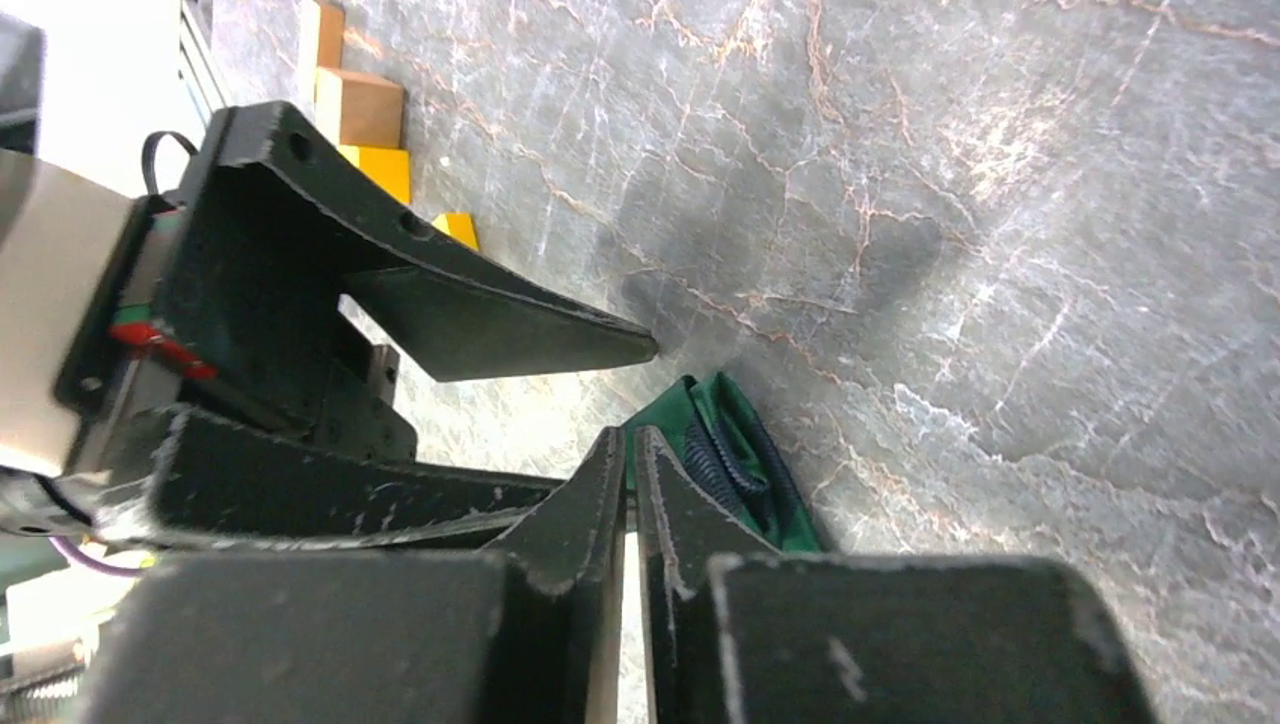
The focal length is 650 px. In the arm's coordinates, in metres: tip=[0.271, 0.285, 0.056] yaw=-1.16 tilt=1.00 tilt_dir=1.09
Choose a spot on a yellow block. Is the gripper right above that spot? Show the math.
Yellow block: pixel (384, 162)
Where the gripper would land: (755, 402)
Error right in the image: about -0.205 m
Error up in the image: about 0.085 m
Image right, in the arm's axes = (cos(yaw), sin(yaw)) = (cos(-1.16), sin(-1.16)) = (0.399, -0.917)
Image up, in the arm's axes = (-sin(yaw), cos(yaw)) = (0.917, 0.399)
Move = error right * image right + error up * image up = -0.205 * (0.399, -0.917) + 0.085 * (0.917, 0.399) = (-0.004, 0.222) m
Goal = tip + move = (0.271, 0.285) + (-0.004, 0.222) = (0.267, 0.507) m
Length of the move = sqrt((-0.004)^2 + 0.222^2) = 0.222 m
Lined up (within 0.02 m)? 0.222 >= 0.02, so no
